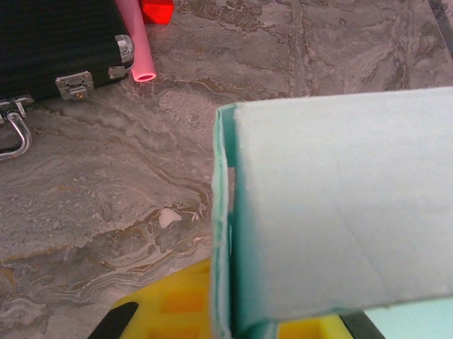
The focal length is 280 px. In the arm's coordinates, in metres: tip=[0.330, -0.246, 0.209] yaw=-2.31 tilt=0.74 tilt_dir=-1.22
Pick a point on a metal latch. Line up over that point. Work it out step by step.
Metal latch: at (76, 86)
Spot straight below the gripper: (156, 241)
Error right in the picture ≈ -0.077 m
Error up in the picture ≈ 0.127 m
Picture right, in the arm's axes = (cos(yaw), sin(yaw)) = (cos(-2.31), sin(-2.31)) = (-0.674, -0.739)
Picture up, in the arm's axes = (-sin(yaw), cos(yaw)) = (0.739, -0.674)
Move = error right * picture right + error up * picture up = -0.077 * (-0.674, -0.739) + 0.127 * (0.739, -0.674) = (0.146, -0.029) m
Goal = tip + move = (0.330, -0.246) + (0.146, -0.029) = (0.476, -0.275) m
Length of the move = sqrt(0.146^2 + (-0.029)^2) = 0.149 m
Already lined up (within 0.02 m)? 0.149 >= 0.02, so no
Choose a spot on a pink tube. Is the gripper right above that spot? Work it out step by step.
Pink tube: at (144, 72)
Spot straight below the gripper: (156, 241)
Error right in the picture ≈ -0.024 m
Error up in the picture ≈ 0.160 m
Picture right, in the arm's axes = (cos(yaw), sin(yaw)) = (cos(-2.31), sin(-2.31)) = (-0.674, -0.739)
Picture up, in the arm's axes = (-sin(yaw), cos(yaw)) = (0.739, -0.674)
Move = error right * picture right + error up * picture up = -0.024 * (-0.674, -0.739) + 0.160 * (0.739, -0.674) = (0.134, -0.090) m
Goal = tip + move = (0.330, -0.246) + (0.134, -0.090) = (0.464, -0.336) m
Length of the move = sqrt(0.134^2 + (-0.090)^2) = 0.161 m
Lined up (within 0.02 m)? 0.161 >= 0.02, so no
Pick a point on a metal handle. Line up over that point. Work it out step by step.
Metal handle: at (13, 116)
Spot straight below the gripper: (156, 241)
Error right in the picture ≈ -0.118 m
Error up in the picture ≈ 0.098 m
Picture right, in the arm's axes = (cos(yaw), sin(yaw)) = (cos(-2.31), sin(-2.31)) = (-0.674, -0.739)
Picture up, in the arm's axes = (-sin(yaw), cos(yaw)) = (0.739, -0.674)
Move = error right * picture right + error up * picture up = -0.118 * (-0.674, -0.739) + 0.098 * (0.739, -0.674) = (0.152, 0.021) m
Goal = tip + move = (0.330, -0.246) + (0.152, 0.021) = (0.482, -0.225) m
Length of the move = sqrt(0.152^2 + 0.021^2) = 0.153 m
Already lined up (within 0.02 m)? 0.153 >= 0.02, so no
